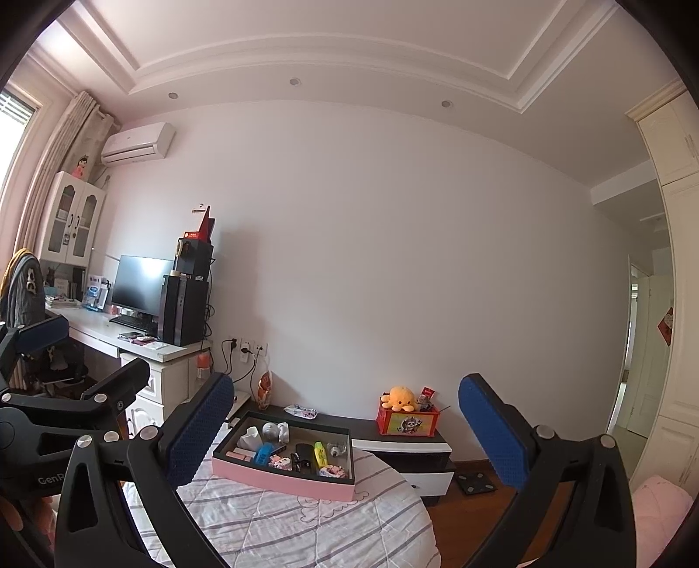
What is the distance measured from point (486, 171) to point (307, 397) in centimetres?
207.0

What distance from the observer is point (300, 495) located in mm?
416

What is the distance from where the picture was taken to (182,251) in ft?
4.253

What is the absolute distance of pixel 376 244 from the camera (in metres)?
1.639

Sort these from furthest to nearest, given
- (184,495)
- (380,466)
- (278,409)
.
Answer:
1. (278,409)
2. (380,466)
3. (184,495)

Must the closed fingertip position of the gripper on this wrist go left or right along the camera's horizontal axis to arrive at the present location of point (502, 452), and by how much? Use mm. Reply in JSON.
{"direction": "right", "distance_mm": 56}

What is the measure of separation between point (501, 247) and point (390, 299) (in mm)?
916

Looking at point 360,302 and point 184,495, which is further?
point 360,302

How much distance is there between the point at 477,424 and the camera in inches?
3.69

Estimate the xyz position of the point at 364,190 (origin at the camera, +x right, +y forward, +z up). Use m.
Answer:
(0.132, 1.655, 0.709)

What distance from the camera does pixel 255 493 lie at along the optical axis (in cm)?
39.1

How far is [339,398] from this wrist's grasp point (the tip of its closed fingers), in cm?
156.7

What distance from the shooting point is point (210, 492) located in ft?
1.161

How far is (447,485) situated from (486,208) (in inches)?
72.57

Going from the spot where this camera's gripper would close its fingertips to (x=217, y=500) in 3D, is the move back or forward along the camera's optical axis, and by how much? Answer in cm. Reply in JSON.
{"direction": "forward", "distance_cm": 20.9}

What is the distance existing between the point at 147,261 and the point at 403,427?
1.905 m

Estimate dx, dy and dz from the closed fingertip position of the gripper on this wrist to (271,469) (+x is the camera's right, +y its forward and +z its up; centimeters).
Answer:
(-13.9, 29.1, -28.3)

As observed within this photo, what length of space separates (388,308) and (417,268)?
31.4 centimetres

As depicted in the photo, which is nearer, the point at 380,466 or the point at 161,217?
the point at 380,466

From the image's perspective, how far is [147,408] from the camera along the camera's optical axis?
1.008 m

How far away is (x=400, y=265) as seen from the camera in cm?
163.7

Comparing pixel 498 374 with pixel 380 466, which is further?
pixel 498 374

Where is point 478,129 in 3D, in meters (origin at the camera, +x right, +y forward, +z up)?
(1.065, 1.635, 1.353)

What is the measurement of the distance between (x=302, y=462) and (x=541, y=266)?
6.818 ft

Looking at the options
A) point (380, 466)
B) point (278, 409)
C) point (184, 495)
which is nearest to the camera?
point (184, 495)

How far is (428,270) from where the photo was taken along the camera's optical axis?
1.641 metres

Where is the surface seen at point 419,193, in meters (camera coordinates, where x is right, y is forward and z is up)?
(0.503, 1.666, 0.707)
